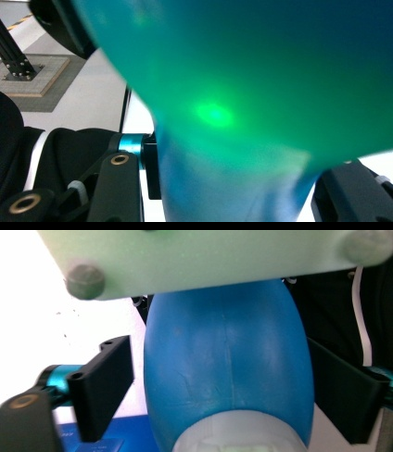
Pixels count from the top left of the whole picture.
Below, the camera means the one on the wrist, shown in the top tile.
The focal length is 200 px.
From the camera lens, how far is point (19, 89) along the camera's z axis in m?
1.276

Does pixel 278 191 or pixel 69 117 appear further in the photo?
pixel 69 117

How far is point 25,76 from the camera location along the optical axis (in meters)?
1.341

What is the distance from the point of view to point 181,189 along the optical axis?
7.1cm

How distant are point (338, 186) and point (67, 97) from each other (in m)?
1.499

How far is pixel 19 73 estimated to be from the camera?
4.340 feet

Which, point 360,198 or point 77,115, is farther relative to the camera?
point 77,115

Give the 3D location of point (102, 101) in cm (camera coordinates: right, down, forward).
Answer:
(-59.2, -5.9, 126.8)

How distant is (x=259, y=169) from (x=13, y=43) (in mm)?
1704

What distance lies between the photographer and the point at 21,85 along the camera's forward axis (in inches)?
51.41

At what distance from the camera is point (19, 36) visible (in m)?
1.812

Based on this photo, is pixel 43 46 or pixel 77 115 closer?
pixel 77 115

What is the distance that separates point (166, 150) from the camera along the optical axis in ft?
0.228

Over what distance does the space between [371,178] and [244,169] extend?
4.4cm

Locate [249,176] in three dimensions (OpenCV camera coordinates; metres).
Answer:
(0.016, 0.020, 0.060)

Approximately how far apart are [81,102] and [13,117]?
104.0cm

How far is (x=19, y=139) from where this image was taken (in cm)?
29.6
